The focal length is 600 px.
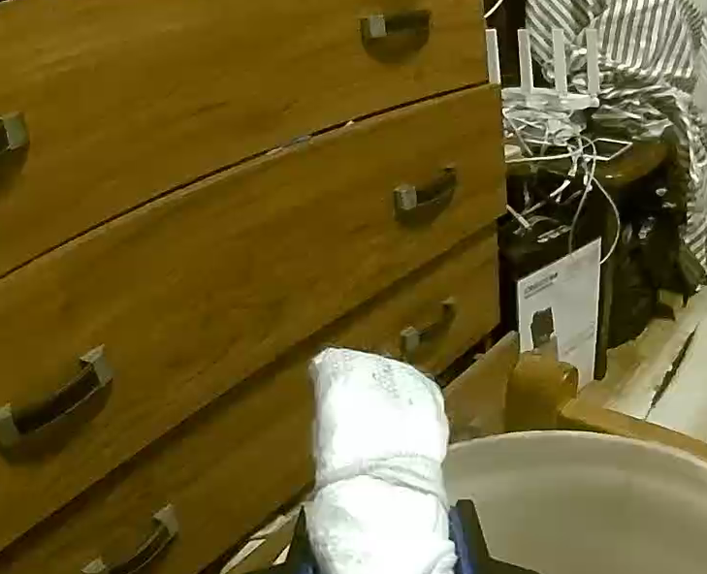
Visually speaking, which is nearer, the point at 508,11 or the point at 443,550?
the point at 443,550

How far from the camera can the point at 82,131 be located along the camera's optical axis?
383mm

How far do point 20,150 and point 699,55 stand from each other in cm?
151.3

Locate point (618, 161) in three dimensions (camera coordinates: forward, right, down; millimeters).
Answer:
(971, 462, -237)

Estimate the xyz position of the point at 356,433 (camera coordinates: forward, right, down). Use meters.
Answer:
(0.112, 0.000, 0.028)

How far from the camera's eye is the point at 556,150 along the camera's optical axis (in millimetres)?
930

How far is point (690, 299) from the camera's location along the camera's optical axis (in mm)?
1303

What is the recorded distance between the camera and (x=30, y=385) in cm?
38.2

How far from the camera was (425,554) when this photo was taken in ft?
0.292

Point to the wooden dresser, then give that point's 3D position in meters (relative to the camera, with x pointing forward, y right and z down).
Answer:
(113,207), at (0.415, -0.177, -0.063)

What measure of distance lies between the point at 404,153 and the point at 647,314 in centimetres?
84.1

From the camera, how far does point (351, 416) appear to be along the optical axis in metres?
0.116

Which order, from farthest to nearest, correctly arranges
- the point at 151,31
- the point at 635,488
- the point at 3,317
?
1. the point at 151,31
2. the point at 3,317
3. the point at 635,488

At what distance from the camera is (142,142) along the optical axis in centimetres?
42.0

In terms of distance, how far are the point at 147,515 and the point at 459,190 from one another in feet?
1.644

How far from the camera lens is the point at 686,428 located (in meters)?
0.936

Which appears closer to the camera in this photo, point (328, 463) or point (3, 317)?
point (328, 463)

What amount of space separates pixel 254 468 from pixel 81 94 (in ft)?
1.290
